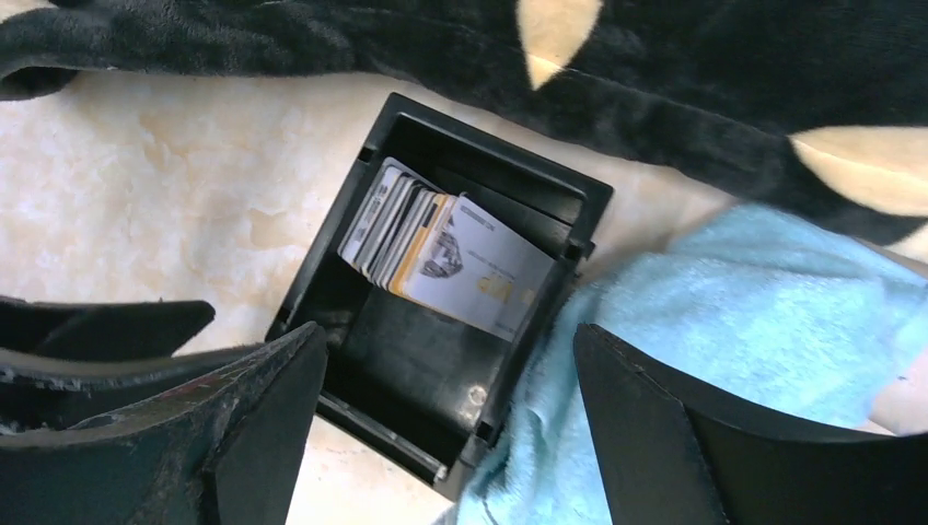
Measure the card holder for me, longest side. [centimeters]
Answer:
I'd guess 17.8cm.
Give your best guess for how wide the card holder is. [centimeters]
Answer:
About 11.8cm across.
Report the depth value at the card holder. [centimeters]
Answer:
About 29.7cm from the camera.
